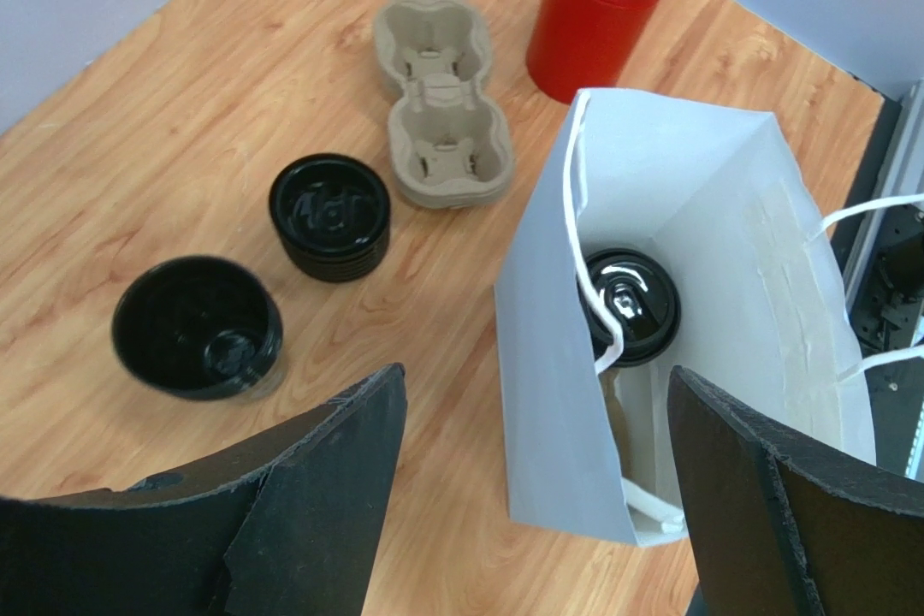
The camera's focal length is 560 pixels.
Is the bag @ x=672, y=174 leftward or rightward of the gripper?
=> right
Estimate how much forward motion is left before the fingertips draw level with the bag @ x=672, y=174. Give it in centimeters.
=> 21.1 cm
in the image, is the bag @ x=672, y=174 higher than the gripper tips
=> yes
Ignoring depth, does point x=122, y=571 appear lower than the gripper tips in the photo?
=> yes
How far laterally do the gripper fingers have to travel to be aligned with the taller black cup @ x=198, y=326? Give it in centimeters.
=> 24.6 cm left
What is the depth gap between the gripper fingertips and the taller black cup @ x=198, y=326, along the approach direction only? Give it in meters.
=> 0.164 m
